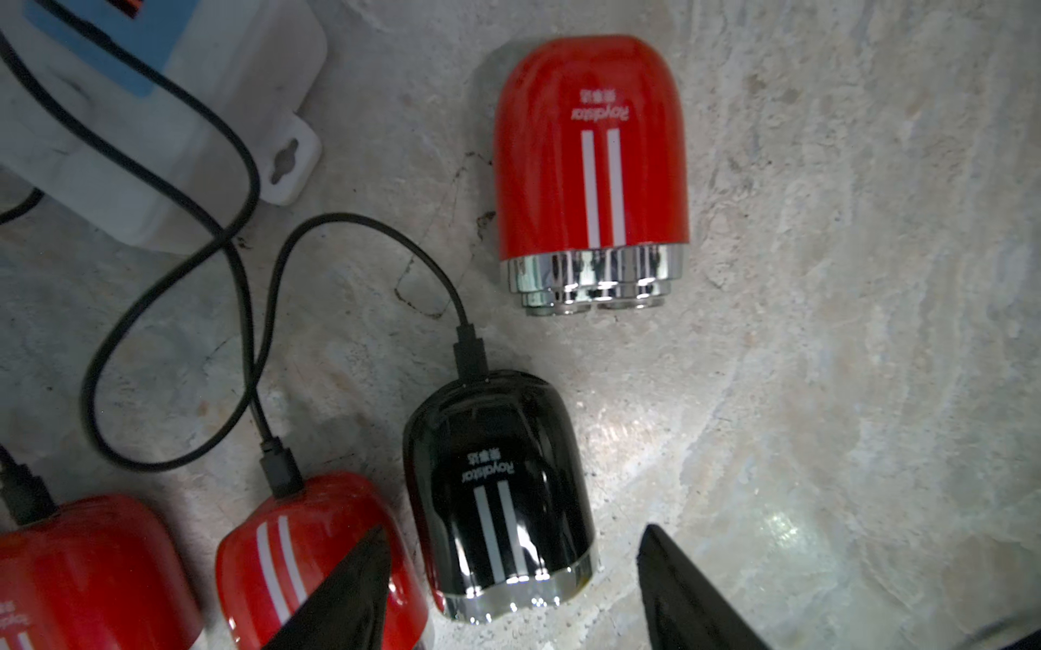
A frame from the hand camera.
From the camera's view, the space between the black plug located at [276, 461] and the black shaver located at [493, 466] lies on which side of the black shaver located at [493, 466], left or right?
left
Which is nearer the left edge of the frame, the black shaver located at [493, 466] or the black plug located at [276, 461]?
the black plug
